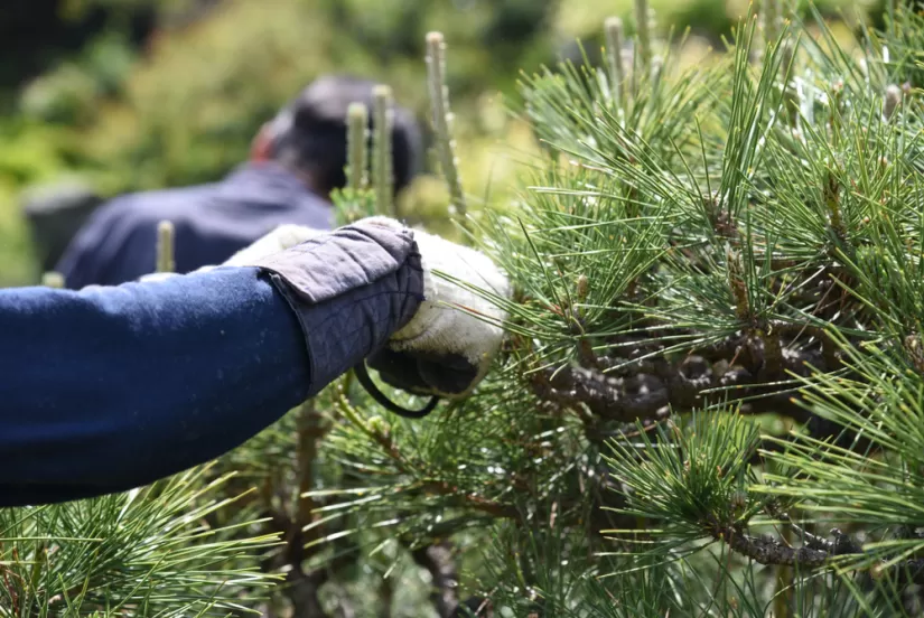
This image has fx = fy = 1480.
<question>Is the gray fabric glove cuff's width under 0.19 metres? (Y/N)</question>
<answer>Y</answer>
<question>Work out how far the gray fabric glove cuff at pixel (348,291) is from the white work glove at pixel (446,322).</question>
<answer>approx. 0.093 metres</answer>
